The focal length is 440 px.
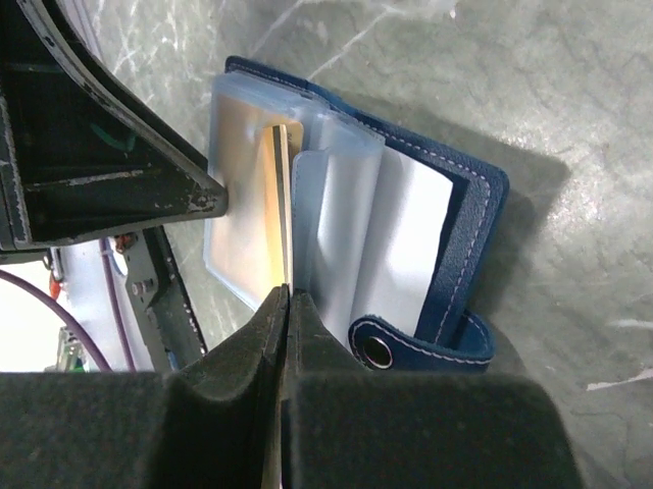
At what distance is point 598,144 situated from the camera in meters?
0.10

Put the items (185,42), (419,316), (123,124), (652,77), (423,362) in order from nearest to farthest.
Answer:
1. (652,77)
2. (423,362)
3. (419,316)
4. (123,124)
5. (185,42)

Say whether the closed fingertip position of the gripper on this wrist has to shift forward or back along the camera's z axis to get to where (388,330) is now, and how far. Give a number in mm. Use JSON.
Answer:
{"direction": "back", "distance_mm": 26}

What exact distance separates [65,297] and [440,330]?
2.730 ft

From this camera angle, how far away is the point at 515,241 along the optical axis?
0.12 m

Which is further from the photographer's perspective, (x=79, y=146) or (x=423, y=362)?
(x=79, y=146)

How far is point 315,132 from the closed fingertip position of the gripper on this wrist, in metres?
0.06

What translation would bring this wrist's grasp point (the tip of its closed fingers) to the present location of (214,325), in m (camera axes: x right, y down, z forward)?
(-0.063, 0.036, 0.145)

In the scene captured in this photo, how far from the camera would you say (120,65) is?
1.150 feet

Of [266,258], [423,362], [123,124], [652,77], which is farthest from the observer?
[266,258]

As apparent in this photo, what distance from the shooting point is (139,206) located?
0.18 meters

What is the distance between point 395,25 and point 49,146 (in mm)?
125

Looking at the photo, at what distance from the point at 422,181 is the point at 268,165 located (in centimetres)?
6.5

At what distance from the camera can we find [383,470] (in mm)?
29

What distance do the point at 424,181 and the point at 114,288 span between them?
433mm

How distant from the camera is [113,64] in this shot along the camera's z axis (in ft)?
1.20

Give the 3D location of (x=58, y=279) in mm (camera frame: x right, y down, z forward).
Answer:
(-465, 61, 745)

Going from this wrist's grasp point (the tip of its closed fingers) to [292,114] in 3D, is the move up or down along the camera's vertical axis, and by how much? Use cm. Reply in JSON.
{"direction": "up", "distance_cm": 6.4}

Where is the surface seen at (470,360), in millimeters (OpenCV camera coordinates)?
(37, 30, 114)

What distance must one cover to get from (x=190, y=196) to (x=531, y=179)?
131mm

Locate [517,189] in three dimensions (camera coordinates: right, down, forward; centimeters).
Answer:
(5.2, -1.5, 12.2)

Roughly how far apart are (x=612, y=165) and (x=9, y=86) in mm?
173

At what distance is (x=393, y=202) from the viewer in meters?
0.14

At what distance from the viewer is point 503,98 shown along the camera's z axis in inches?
4.74

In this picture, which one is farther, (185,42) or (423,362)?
(185,42)

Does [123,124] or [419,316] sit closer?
[419,316]

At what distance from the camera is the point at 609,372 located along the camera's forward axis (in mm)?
112
